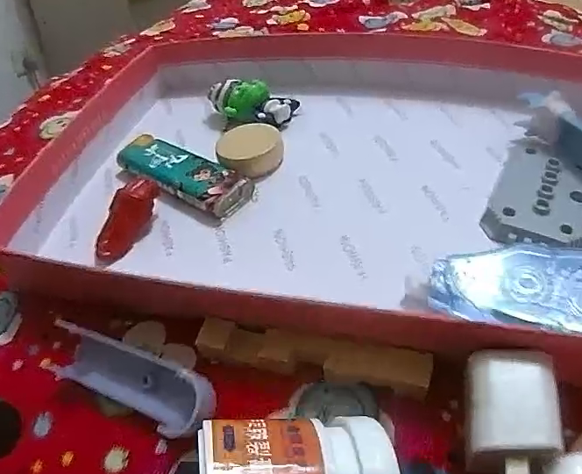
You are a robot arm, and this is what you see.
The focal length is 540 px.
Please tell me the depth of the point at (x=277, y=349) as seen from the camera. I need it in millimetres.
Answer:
Roughly 165 mm
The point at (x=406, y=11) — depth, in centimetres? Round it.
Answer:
Roughly 44 cm
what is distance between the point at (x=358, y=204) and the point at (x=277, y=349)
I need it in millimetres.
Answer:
Roughly 81 mm
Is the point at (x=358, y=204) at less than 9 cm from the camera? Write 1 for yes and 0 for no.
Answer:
0
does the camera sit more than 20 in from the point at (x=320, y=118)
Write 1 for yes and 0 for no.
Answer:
0
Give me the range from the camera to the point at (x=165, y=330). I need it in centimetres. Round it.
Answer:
Roughly 19 cm
